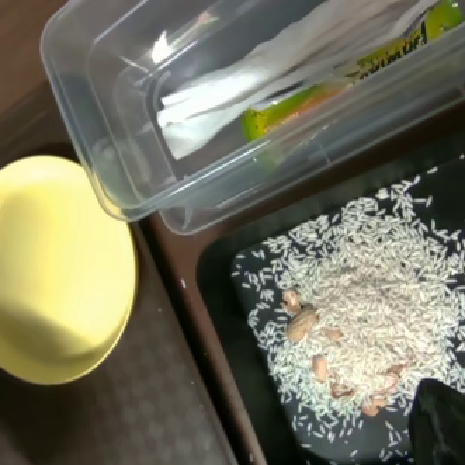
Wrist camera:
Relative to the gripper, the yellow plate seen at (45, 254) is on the left.
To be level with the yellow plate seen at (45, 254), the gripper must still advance 0.277m.
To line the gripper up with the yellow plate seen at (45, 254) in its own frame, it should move 0.116m to the left and 0.092m down.
